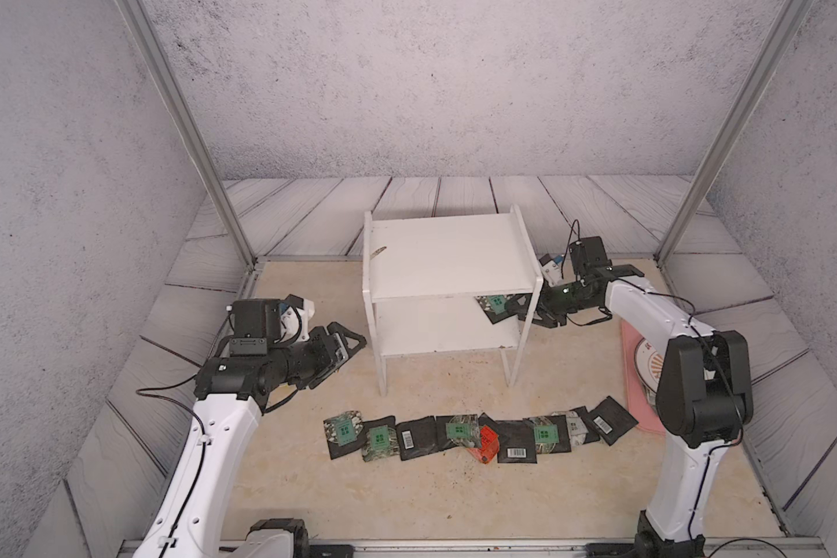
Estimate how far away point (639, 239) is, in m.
1.25
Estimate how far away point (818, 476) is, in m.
0.78
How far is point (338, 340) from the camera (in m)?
0.68
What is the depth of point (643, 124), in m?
0.98
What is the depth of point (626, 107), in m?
0.95
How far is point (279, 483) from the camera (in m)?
0.85
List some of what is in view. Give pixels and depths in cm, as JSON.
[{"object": "green crumpled tea bag", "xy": [380, 441], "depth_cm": 89.1}, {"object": "black barcode tea bag", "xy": [416, 437], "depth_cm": 89.8}, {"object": "black tea bag under red", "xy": [518, 444], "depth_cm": 88.3}, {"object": "green tea bag top shelf", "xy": [465, 430], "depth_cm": 90.6}, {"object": "black barcode tea bag", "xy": [611, 421], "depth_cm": 90.7}]
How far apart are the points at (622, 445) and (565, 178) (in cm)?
63.0
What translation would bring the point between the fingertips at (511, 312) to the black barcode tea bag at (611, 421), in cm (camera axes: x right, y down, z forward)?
20.3, 22.5, -2.9
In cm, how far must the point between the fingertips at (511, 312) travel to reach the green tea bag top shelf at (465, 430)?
26.5
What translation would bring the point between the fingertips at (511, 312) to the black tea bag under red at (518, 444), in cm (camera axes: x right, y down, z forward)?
0.4, 26.4, -5.3
